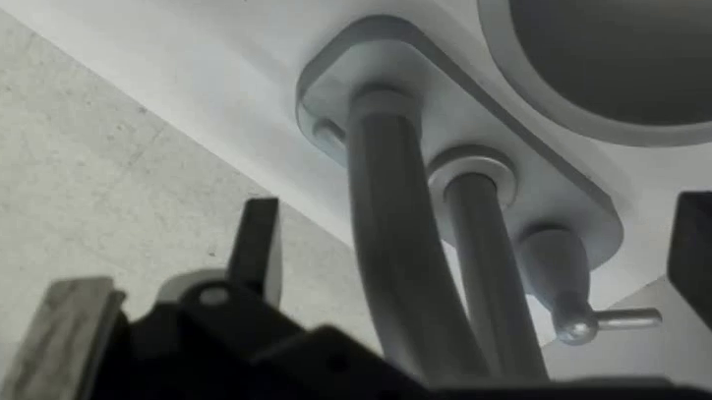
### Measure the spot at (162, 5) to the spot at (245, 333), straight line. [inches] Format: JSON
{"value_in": 8.0}

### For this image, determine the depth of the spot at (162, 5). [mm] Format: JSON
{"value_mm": 276}

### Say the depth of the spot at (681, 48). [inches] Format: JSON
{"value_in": 11.0}

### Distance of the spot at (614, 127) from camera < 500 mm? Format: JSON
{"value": true}

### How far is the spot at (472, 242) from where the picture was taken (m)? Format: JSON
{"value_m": 0.246}

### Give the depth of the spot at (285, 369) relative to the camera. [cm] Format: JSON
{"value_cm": 9.2}

